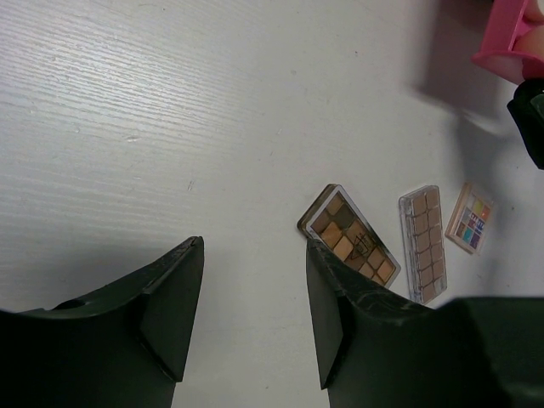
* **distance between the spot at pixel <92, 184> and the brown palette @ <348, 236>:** 22 cm.
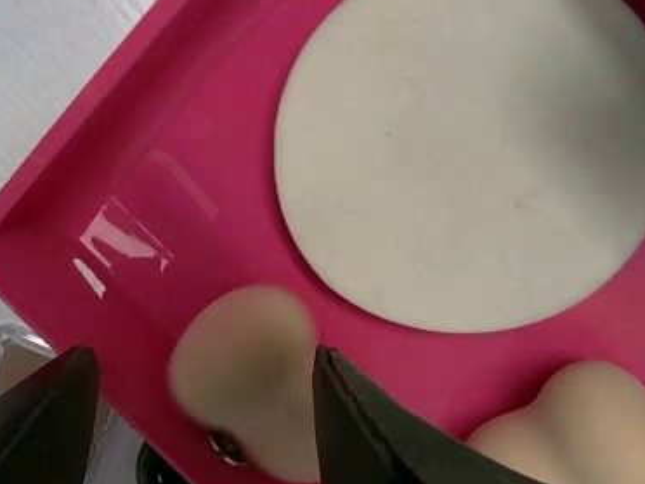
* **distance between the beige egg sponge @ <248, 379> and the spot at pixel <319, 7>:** 9 cm.
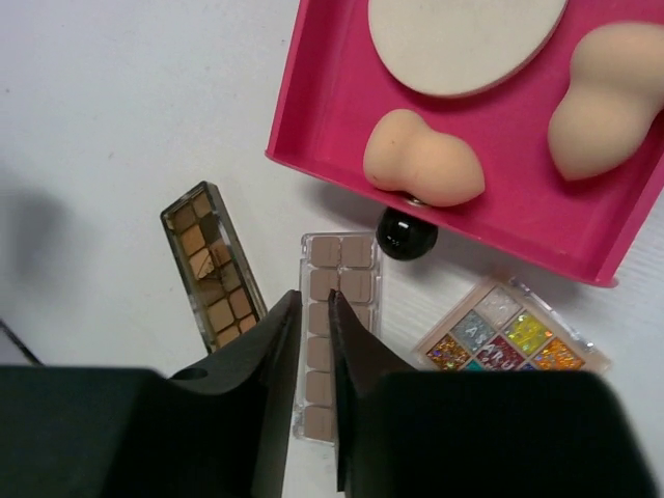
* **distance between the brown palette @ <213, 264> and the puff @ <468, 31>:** 22 cm.
